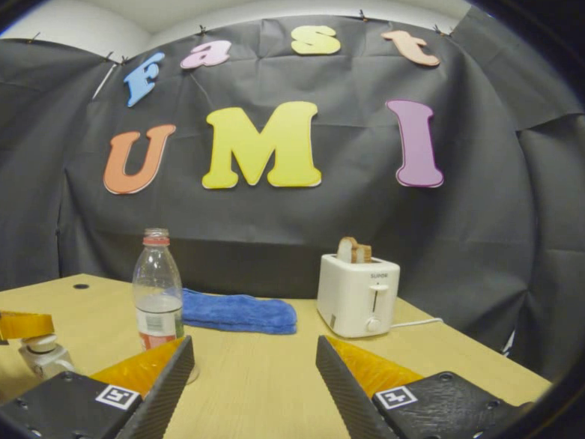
[request] how far apart the bottle @ x=158, y=289 and the white toaster @ x=357, y=295
Answer in cm. No need to be exact. Tell me briefly.
[reply] Estimated: 33 cm.
[request] What distance separates the spot at pixel x=363, y=392 from the camera? Answer in cm. No need to be exact. Tell me briefly.
[reply] Approximately 7 cm.
[request] in the picture how much farther away the spot at pixel x=443, y=180 is than the bottle @ x=158, y=289
Answer in cm. No need to be exact. Tell me briefly.
[reply] It's 33 cm deeper.
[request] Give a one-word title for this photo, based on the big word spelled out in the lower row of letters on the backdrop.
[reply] UMI
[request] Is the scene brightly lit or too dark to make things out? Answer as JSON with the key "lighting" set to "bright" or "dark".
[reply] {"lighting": "bright"}
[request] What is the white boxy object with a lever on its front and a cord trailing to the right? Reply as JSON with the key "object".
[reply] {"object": "toaster"}
[request] depth from camera for the white toaster @ x=357, y=295
Answer in cm. No need to be exact. Tell me briefly.
[reply] 40 cm from the camera.
